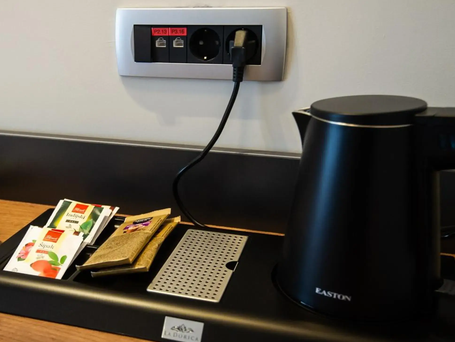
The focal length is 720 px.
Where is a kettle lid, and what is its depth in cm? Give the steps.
Pixel: (369, 110)
Endpoints: (310, 110), (426, 107)
Size in pixels = √((426 - 310)² + (110 - 107)²) = 116 px
Physical size ≈ 9.5 cm
Distance from the camera = focal length · physical size / size in pixels = 720 · 9.5 / 116 = 59.0 cm
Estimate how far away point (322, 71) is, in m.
0.764
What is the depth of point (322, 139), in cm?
59.9
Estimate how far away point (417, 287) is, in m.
0.611
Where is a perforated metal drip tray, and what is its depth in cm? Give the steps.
Pixel: (199, 266)
Endpoints: (152, 292), (246, 236)
Size in pixels = √((246 - 152)² + (292 - 236)²) = 109 px
Physical size ≈ 10.7 cm
Distance from the camera = focal length · physical size / size in pixels = 720 · 10.7 / 109 = 70.7 cm
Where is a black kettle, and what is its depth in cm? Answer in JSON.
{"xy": [387, 203], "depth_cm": 58.5}
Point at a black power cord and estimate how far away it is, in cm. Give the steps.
Pixel: (237, 79)
Endpoints: (182, 213), (246, 31)
Size in pixels = √((246 - 182)² + (213 - 31)²) = 193 px
Physical size ≈ 20.1 cm
Distance from the camera = focal length · physical size / size in pixels = 720 · 20.1 / 193 = 75.0 cm
